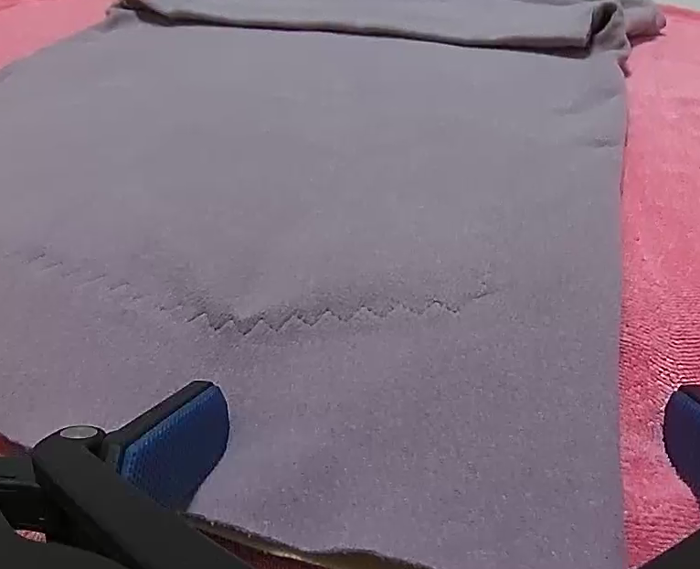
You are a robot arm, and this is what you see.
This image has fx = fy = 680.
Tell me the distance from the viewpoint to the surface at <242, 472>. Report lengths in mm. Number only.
130
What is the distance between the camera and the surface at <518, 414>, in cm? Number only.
13.5
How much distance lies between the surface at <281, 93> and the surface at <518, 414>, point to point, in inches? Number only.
8.7
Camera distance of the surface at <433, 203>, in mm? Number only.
212
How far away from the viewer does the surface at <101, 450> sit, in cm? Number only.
9.7
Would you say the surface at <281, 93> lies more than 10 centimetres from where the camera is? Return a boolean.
true
